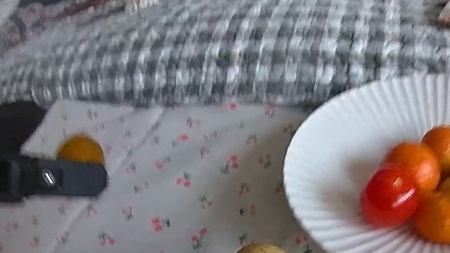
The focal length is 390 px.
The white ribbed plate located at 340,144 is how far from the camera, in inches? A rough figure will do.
11 in.

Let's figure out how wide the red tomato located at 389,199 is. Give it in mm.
35 mm.

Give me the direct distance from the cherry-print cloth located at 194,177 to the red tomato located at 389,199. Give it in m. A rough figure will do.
0.18 m.

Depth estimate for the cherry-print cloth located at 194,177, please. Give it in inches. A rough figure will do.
13 in.

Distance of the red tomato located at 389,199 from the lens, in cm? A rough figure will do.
21 cm.

